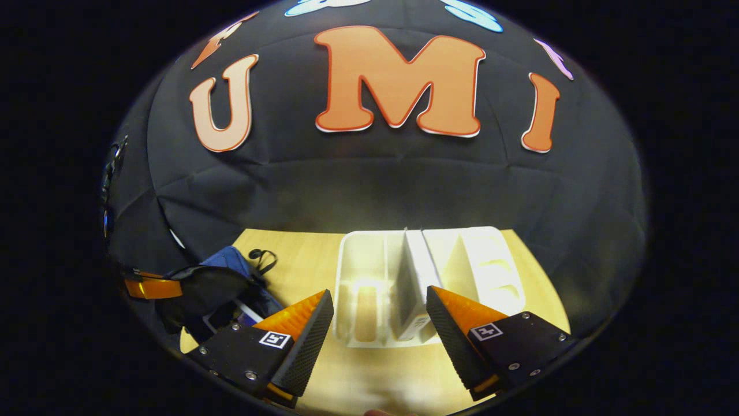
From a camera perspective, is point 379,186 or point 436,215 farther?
point 436,215

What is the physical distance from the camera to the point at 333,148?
380mm

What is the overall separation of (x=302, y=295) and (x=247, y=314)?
0.531 feet

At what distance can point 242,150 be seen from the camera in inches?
14.47

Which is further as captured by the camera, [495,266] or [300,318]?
[495,266]

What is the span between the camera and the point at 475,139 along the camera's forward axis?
34.1 cm

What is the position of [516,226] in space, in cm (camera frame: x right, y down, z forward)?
(56.8, 6.1, 55.7)

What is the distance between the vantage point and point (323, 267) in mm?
496

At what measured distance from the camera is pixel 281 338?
0.211 ft

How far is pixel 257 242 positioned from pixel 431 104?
709 millimetres

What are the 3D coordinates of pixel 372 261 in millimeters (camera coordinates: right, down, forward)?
(3, 126, 410)

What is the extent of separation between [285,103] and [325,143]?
14.2 cm

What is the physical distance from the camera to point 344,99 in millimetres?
293

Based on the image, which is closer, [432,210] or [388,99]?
[388,99]

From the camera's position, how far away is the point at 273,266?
1.610ft

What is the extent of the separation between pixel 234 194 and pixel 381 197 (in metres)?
0.471

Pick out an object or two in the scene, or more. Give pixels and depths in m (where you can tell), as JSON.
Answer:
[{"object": "wooden table", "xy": [369, 375]}, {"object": "white bookshelf", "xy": [364, 271], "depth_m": 0.432}, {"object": "blue-and-white book", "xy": [247, 315], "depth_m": 0.273}, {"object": "schoolbag", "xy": [216, 283]}]

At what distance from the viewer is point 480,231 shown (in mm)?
347
